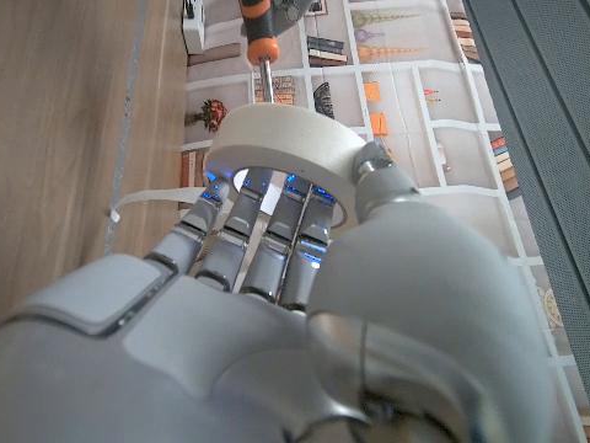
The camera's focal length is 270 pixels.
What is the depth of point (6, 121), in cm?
20.5
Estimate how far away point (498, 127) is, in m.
0.72
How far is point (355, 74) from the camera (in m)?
0.75
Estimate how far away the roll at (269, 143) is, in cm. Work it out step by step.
True size ≈ 6.8 cm
Edges: (221, 126), (353, 175)
Size in pixels = √((353 − 221)² + (175 − 126)²) = 141 px
Depth = focal length × true size / size in pixels = 270 × 6.8 / 141 = 13.0 cm
